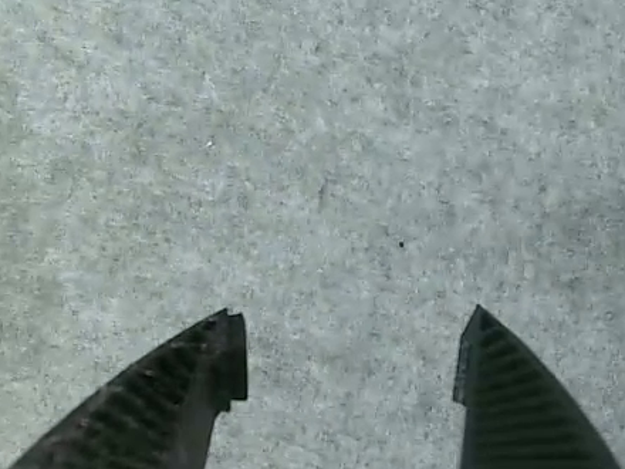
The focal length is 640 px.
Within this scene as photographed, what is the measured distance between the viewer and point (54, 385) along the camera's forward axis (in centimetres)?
28.5

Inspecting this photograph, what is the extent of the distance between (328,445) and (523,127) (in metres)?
0.165

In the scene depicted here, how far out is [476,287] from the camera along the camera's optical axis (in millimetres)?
290

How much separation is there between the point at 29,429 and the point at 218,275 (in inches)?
4.30

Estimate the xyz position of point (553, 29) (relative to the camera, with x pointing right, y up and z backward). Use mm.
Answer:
(106, 91, -291)

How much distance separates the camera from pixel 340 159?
28.9cm

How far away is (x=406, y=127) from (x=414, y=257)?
0.191 ft

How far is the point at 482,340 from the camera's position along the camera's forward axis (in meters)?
0.125

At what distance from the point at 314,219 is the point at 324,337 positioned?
0.172 ft

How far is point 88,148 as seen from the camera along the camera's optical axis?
286 mm

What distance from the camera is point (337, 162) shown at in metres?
0.289

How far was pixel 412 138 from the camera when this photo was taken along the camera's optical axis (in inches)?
11.40

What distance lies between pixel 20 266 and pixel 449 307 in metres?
0.193

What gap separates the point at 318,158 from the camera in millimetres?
288

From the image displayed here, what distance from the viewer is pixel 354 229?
0.289 m

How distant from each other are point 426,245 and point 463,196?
2.7 cm

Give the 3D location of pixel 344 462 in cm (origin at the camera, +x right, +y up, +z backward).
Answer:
(1.4, -10.0, -28.9)

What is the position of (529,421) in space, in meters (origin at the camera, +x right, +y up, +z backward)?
(0.032, -0.028, -0.101)
